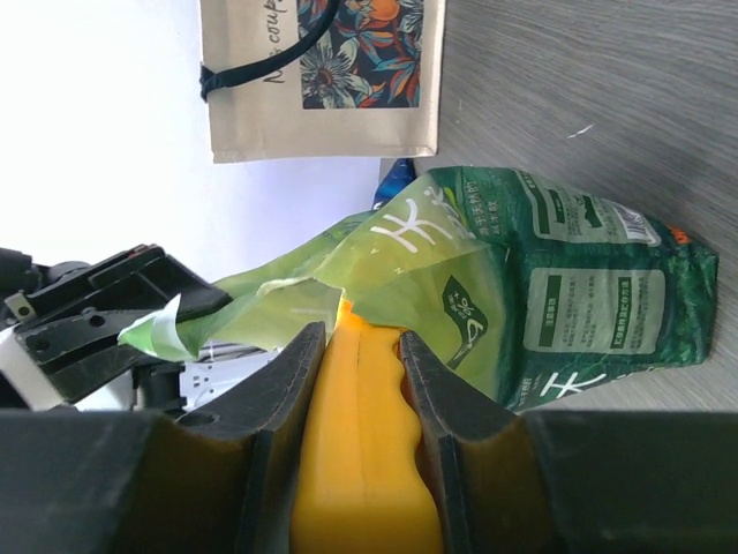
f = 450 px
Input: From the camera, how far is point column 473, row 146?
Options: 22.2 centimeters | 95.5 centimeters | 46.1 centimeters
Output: 46.1 centimeters
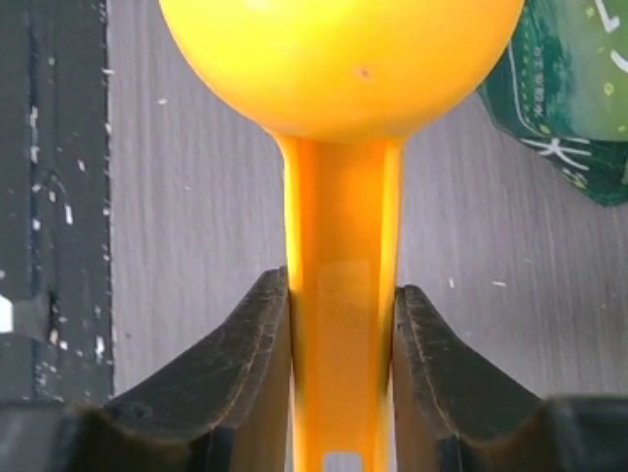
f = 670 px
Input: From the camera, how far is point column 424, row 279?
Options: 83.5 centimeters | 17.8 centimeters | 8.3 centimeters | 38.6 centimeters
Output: 38.6 centimeters
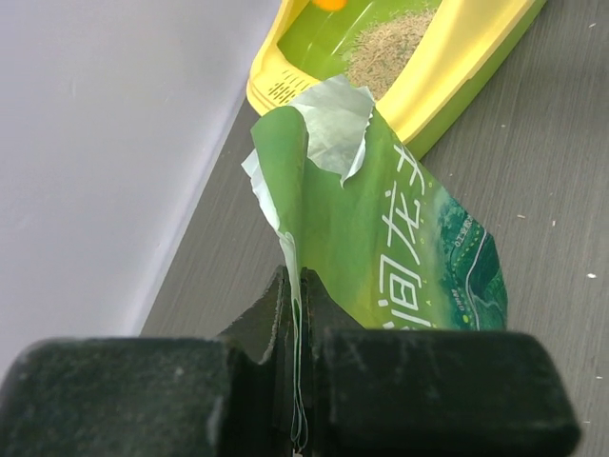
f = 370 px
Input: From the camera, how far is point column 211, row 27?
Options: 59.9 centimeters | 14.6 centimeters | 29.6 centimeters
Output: 59.9 centimeters
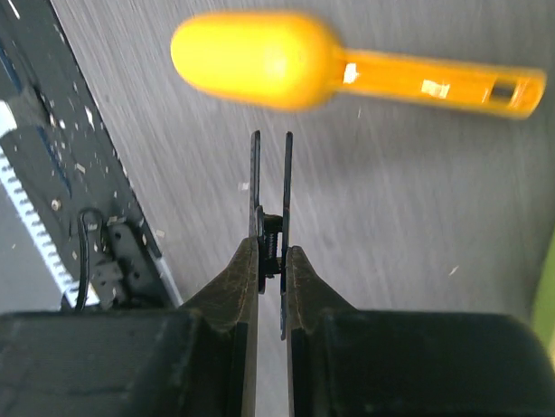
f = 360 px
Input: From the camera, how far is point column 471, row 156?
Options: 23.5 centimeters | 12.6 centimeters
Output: 23.5 centimeters
